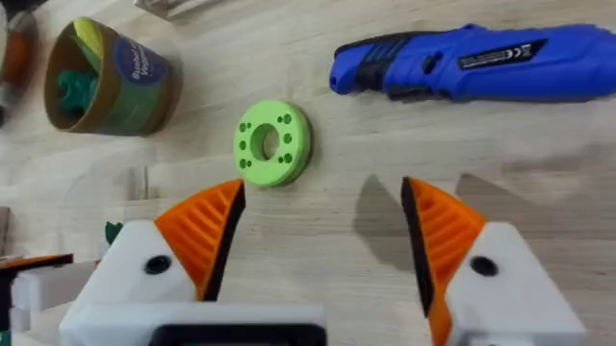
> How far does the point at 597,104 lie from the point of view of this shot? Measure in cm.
23.4
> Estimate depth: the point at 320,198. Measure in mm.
339
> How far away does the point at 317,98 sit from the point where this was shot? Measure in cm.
34.9
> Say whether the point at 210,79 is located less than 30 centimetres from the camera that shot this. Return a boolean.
False
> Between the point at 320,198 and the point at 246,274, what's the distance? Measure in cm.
12.2
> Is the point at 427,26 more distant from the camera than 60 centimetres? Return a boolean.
False
